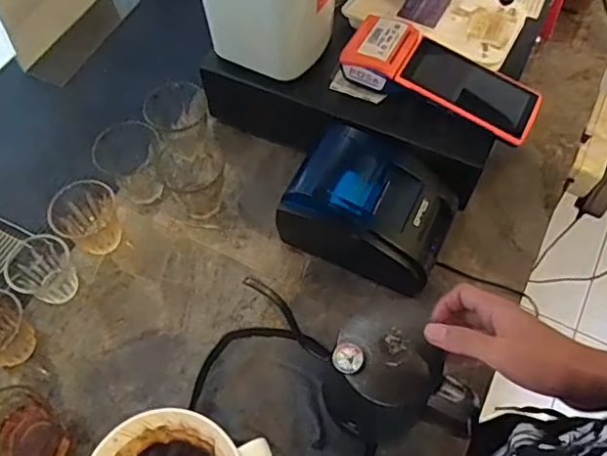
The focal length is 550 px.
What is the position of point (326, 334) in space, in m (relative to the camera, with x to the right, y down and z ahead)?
(0.026, 0.117, 0.608)

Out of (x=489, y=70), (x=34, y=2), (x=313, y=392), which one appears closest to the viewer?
(x=313, y=392)

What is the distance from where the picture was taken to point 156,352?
593 mm

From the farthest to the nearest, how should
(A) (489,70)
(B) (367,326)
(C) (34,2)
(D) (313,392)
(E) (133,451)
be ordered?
(C) (34,2) → (A) (489,70) → (D) (313,392) → (B) (367,326) → (E) (133,451)

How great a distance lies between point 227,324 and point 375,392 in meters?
0.224

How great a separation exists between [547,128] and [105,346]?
616 mm

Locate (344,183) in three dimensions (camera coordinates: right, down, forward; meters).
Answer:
(0.047, -0.051, 0.635)

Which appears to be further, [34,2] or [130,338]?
[34,2]

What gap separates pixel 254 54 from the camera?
2.090 feet

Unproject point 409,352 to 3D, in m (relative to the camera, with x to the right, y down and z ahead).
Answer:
(0.086, 0.102, 0.456)

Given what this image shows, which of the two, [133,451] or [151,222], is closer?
[133,451]

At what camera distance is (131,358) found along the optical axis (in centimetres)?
59.0

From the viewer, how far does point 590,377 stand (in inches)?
15.87

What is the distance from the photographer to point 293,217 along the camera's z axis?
601mm

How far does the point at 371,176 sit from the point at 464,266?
0.152m

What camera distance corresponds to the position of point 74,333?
60.7cm

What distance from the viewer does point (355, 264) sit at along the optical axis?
0.622 m

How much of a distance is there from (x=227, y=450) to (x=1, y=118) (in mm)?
621

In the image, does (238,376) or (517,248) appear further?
(517,248)

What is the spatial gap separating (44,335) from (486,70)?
0.584 m

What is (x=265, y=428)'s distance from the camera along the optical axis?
55.6 cm

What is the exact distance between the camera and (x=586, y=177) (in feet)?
2.457

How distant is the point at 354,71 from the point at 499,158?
23.8 cm
